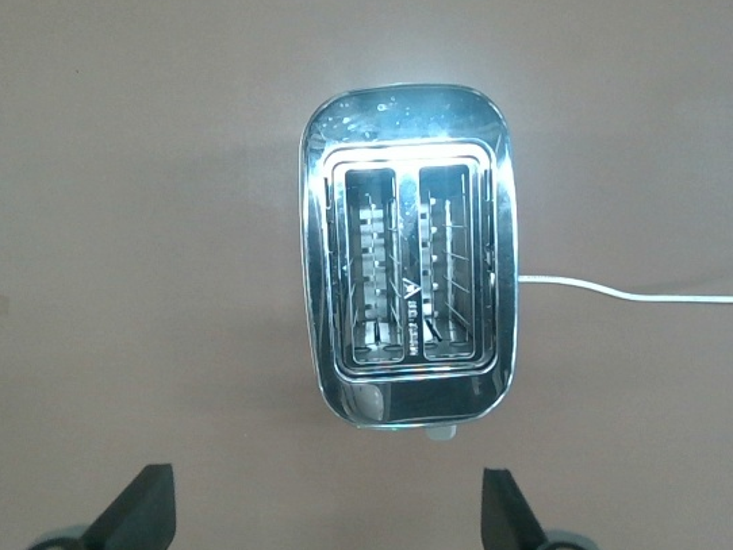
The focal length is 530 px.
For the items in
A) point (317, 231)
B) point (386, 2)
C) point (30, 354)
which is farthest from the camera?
point (30, 354)

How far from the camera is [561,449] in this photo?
0.577 m

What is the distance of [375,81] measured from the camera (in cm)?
53.5

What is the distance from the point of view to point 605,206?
0.549 metres

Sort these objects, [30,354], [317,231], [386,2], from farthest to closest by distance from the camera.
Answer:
[30,354]
[386,2]
[317,231]

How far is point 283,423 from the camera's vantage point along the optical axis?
0.572 metres

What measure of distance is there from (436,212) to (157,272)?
30.3 centimetres

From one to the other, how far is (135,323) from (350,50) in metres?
0.363

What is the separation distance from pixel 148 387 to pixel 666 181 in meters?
0.595

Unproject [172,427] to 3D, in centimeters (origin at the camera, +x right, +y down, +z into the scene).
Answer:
(-21.4, 16.9, 57.1)

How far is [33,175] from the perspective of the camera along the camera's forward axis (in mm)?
543

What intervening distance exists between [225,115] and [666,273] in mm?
493

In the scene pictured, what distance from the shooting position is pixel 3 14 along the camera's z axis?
0.527 meters

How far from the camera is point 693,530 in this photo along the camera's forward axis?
0.587 metres

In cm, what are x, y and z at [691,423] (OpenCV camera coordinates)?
(36.4, 16.7, 57.4)

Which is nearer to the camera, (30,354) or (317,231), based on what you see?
(317,231)

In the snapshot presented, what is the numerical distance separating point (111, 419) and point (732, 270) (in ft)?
2.278

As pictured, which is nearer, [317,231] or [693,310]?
[317,231]

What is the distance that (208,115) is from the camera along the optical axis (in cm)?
53.8

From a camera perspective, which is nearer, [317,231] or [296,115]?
[317,231]

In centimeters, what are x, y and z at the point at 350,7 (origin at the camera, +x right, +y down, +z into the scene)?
(-1.6, -26.7, 52.8)

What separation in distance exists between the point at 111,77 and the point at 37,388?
0.342 m

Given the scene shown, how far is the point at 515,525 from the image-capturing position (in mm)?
116
